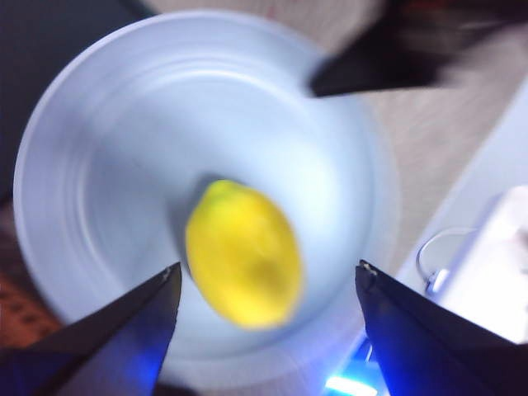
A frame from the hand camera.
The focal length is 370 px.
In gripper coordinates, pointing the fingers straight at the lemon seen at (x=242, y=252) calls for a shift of 0.01 metres to the left and 0.03 metres down.
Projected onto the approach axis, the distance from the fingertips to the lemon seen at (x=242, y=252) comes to 0.07 metres.
